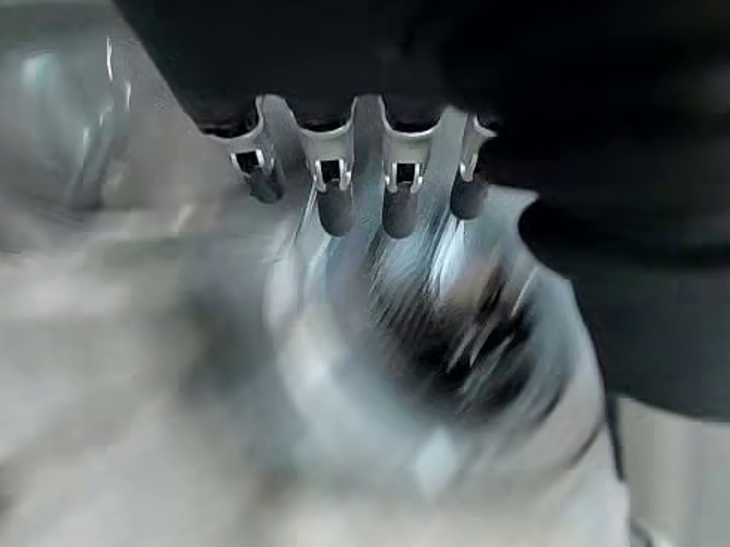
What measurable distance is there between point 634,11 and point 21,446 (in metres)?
0.738

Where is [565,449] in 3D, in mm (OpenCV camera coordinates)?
(198, 174, 450)

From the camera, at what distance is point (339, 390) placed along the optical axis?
0.636m

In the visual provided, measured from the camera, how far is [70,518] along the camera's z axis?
59.4cm

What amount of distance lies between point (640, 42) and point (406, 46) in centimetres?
2.6

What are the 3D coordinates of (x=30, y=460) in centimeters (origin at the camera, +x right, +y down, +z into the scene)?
(-41.0, 23.0, 58.3)

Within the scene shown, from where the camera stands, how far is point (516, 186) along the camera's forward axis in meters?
0.057

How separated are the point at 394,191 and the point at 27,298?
0.625 metres

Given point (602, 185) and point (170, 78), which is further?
point (170, 78)

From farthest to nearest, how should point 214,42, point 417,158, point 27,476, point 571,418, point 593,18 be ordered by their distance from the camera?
1. point 27,476
2. point 571,418
3. point 417,158
4. point 214,42
5. point 593,18

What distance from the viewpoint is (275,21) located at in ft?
0.210

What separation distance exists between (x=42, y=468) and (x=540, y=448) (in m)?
0.596

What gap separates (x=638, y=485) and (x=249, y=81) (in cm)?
8.6

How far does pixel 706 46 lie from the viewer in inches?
1.45

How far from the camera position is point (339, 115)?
3.65 inches

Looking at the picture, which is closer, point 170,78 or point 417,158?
point 170,78

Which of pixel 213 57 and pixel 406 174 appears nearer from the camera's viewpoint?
pixel 213 57

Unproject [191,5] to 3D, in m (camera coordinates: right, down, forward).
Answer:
(-0.024, -0.037, 0.067)

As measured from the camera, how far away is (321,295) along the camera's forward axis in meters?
0.615

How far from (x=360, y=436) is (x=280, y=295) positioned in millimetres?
226

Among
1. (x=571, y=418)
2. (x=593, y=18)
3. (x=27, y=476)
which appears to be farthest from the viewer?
(x=27, y=476)

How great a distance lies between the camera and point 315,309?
623 mm

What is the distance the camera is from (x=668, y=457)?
6.0 centimetres
